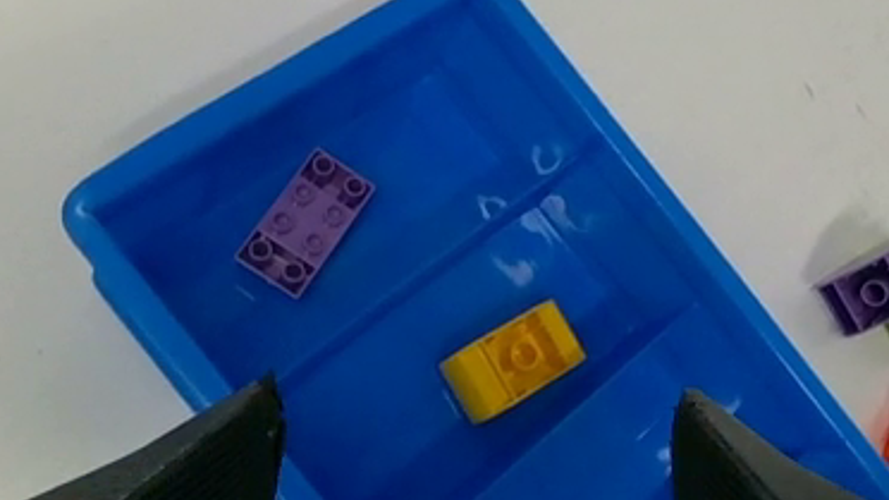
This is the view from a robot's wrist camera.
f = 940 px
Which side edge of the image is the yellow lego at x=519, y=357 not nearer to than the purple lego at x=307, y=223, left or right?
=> left
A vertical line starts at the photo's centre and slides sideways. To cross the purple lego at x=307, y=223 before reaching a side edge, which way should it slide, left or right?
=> left
